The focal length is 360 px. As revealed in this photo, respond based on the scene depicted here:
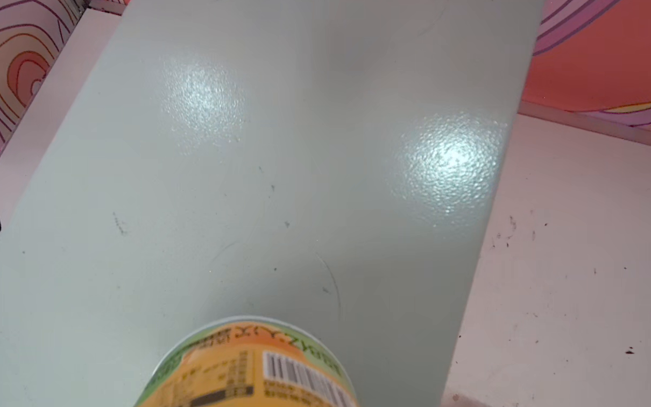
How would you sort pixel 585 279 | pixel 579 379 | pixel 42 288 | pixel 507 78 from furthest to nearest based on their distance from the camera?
pixel 585 279, pixel 579 379, pixel 507 78, pixel 42 288

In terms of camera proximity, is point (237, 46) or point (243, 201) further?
point (237, 46)

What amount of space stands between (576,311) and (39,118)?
2.824 feet

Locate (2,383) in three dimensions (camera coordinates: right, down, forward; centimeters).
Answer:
(-14.1, 7.4, 12.5)

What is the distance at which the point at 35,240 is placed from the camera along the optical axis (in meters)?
0.149

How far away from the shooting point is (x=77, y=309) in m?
0.139

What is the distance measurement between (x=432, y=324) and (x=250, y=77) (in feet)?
0.447

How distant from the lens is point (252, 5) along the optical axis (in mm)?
203

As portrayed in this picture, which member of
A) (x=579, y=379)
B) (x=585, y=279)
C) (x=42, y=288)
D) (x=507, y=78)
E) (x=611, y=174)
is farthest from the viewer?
(x=611, y=174)

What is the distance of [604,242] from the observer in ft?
1.792

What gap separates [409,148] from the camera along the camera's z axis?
6.96 inches

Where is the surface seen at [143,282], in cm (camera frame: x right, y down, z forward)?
(-8.2, 3.3, 14.6)

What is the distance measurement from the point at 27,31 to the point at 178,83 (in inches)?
27.33

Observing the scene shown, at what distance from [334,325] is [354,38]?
133 mm

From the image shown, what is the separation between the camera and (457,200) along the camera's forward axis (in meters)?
0.169

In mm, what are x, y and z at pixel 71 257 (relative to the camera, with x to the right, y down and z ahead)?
(-120, 23, 147)

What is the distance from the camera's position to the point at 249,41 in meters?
0.195

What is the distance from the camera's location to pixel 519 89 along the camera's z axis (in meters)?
0.189

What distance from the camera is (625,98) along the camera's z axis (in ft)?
1.968

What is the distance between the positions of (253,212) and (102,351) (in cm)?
8.7

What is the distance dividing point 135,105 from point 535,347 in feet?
1.678

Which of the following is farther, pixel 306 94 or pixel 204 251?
pixel 306 94
